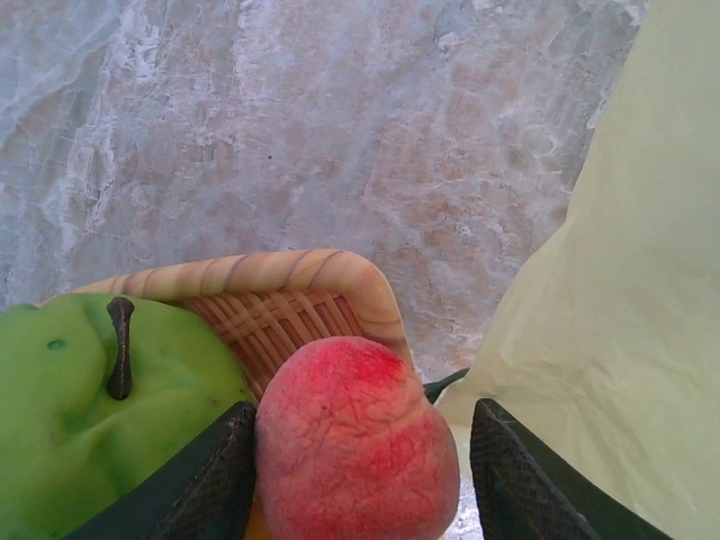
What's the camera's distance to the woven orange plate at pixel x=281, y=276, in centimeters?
Looks like 11.0 centimeters.
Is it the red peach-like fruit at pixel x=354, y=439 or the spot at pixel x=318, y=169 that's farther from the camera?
The spot at pixel x=318, y=169, I'd say.
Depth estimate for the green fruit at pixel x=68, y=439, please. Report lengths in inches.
About 2.9 inches.
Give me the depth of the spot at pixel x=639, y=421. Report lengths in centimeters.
The depth is 14.9 centimeters.
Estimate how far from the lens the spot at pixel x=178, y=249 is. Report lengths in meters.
The depth is 0.151 meters.
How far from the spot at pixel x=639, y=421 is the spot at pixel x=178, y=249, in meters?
0.168 meters or so.
